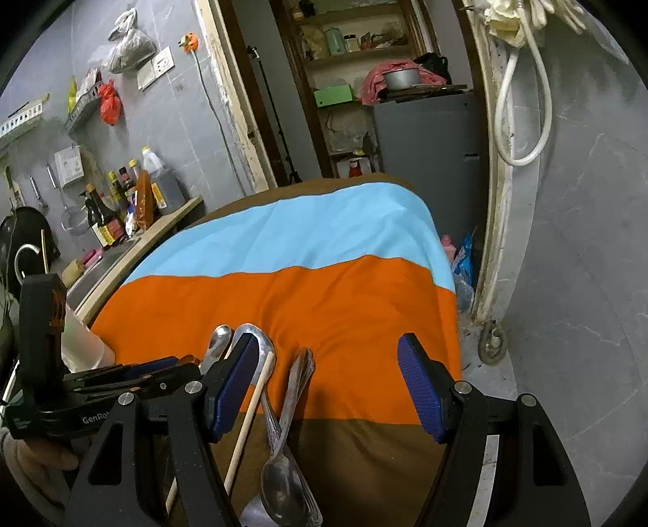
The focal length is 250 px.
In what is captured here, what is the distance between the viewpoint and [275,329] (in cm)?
20.9

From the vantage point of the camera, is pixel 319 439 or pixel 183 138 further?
pixel 183 138

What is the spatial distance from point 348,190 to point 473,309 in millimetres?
878

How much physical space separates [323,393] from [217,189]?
0.750m

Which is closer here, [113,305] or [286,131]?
[113,305]

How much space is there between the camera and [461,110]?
0.720 metres

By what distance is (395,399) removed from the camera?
13.9 centimetres

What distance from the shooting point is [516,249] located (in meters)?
0.646

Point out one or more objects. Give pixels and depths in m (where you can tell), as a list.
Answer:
- chopstick [251, 413]: 0.144 m
- grey cabinet [429, 149]: 0.849 m
- spoon [280, 490]

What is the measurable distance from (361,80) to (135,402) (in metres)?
2.013

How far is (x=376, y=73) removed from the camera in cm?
113.2

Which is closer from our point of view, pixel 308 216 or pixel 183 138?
pixel 308 216

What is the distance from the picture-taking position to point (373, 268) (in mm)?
231

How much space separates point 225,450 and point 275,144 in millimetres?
818

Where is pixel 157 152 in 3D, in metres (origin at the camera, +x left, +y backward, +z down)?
(0.583, -0.640, -0.418)

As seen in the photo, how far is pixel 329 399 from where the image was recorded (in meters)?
0.149

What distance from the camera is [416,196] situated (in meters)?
0.327

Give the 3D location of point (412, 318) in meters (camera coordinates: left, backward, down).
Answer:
(-0.069, -0.189, 0.036)
